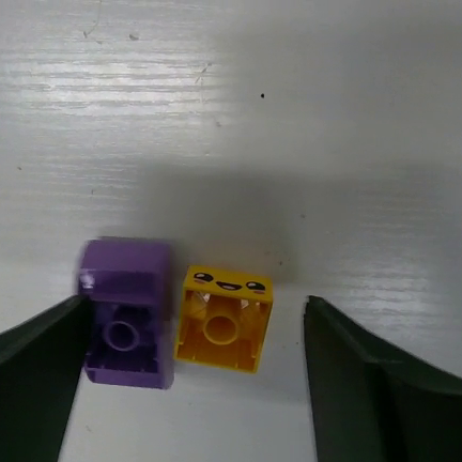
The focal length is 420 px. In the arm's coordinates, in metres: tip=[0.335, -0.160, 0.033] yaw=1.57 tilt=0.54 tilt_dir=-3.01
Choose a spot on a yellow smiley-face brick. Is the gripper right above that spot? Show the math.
Yellow smiley-face brick: at (225, 333)
Where the gripper would land: (188, 304)
Offset right in the picture ≈ 0.013 m
Offset up in the picture ≈ -0.010 m
Picture right, in the arm's axes = (cos(yaw), sin(yaw)) = (cos(1.57), sin(1.57)) = (0.001, 1.000)
Picture up, in the arm's axes = (-sin(yaw), cos(yaw)) = (-1.000, 0.001)
Move = offset right · picture right + offset up · picture up = 0.013 · (0.001, 1.000) + (-0.010) · (-1.000, 0.001) = (0.010, 0.013) m
Target = tip + move = (0.335, -0.160) + (0.010, 0.013) = (0.345, -0.147) m
Length of the move = √(0.010² + 0.013²) = 0.016 m
Lined up (within 0.02 m)? 0.016 < 0.02, so yes
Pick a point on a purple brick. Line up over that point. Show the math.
Purple brick: at (127, 326)
Where the gripper would land: (188, 304)
Offset right in the picture ≈ -0.021 m
Offset up in the picture ≈ -0.006 m
Picture right, in the arm's axes = (cos(yaw), sin(yaw)) = (cos(1.57), sin(1.57)) = (0.001, 1.000)
Picture up, in the arm's axes = (-sin(yaw), cos(yaw)) = (-1.000, 0.001)
Move = offset right · picture right + offset up · picture up = -0.021 · (0.001, 1.000) + (-0.006) · (-1.000, 0.001) = (0.006, -0.021) m
Target = tip + move = (0.335, -0.160) + (0.006, -0.021) = (0.341, -0.181) m
Length of the move = √(0.006² + (-0.021)²) = 0.022 m
Lined up to begin with (within 0.02 m)? 0.022 ≥ 0.02, so no
